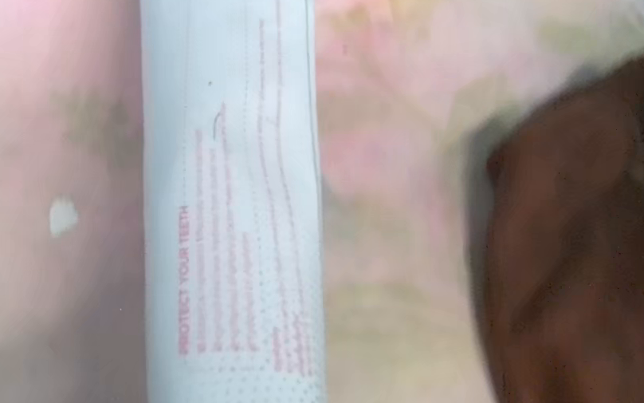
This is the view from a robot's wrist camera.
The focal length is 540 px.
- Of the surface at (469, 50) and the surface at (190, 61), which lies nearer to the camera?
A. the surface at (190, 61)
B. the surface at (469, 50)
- A
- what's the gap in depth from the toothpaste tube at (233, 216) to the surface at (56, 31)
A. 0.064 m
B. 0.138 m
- A
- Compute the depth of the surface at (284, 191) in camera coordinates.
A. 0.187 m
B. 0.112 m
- B
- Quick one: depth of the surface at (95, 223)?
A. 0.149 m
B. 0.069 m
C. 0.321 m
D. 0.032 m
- A
